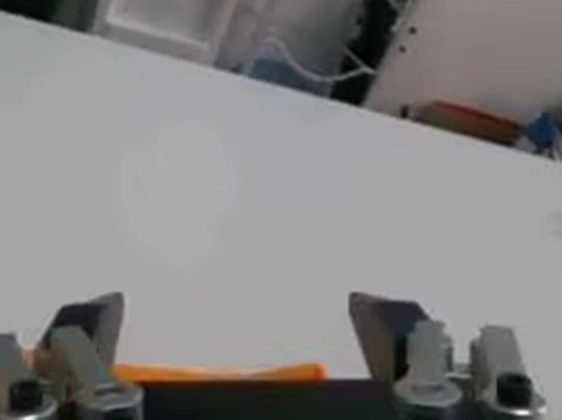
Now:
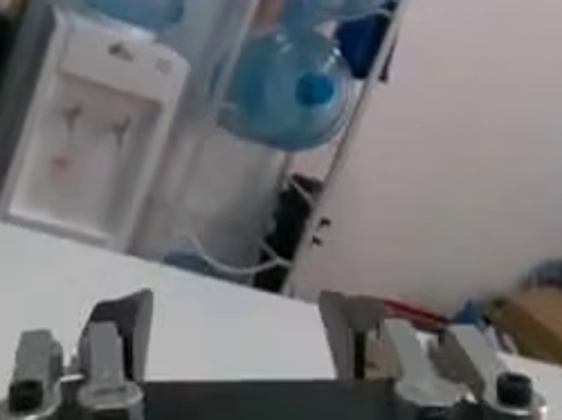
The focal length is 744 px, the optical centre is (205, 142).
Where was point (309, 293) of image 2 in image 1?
[391, 103]
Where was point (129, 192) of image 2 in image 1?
[221, 1]
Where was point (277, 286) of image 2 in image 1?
[360, 97]
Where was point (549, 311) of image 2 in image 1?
out of view
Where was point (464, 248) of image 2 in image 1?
[547, 57]
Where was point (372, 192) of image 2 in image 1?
out of view
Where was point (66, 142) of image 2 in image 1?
out of view
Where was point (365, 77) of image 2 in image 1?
out of view
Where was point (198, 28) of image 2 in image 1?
out of view
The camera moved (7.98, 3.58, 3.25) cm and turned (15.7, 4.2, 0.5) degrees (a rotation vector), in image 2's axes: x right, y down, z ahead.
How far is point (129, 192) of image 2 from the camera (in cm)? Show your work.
Match in image 1: (221, 1)
Lens distortion: small
Corrected for the turn = (221, 1) rotated by (-15.7, -4.2, -0.5) degrees = (166, 207)
Disparity in x = 166 - 129 = 37 px
Pixels from centre = 166 - 205 = -39 px
Depth = (focal length * move right - pixels from centre * move ahead) / disparity = (744 * 7.98 - (-39) * 3.25) / 37 = (5937.12 - (-126.75)) / 37 = 6063.87 / 37 = 163.9 cm
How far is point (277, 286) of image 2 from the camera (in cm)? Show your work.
Match in image 1: (360, 97)
Lens distortion: small
Corrected for the turn = (360, 97) rotated by (-15.7, -4.2, -0.5) degrees = (307, 302)
Disparity in x = 307 - 277 = 30 px
Pixels from centre = 307 - 205 = 102 px
Depth = (focal length * move right - pixels from centre * move ahead) / disparity = (744 * 7.98 - 102 * 3.25) / 30 = (5937.12 - 331.5) / 30 = 5605.62 / 30 = 186.9 cm
